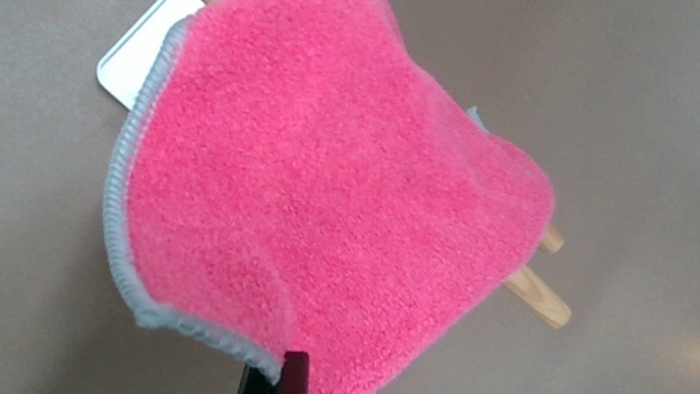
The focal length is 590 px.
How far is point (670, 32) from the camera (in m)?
0.49
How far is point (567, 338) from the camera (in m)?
0.44
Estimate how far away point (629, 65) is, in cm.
47.1
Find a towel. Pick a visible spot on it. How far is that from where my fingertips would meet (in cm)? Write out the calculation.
Where the fingertips would meet: at (277, 384), depth ≈ 16.4 cm
Towel: at (307, 201), depth ≈ 18.2 cm
Ahead = object depth - fingertip depth = 18.2 - 16.4 = 1.8 cm
Right of the fingertips ≈ 0.8 cm
Down from the fingertips ≈ -5.0 cm
Straight-line distance = sqrt(ahead^2 + right^2 + down^2) = sqrt(1.8^2 + 0.8^2 + (-5.0)^2) = 5.4 cm
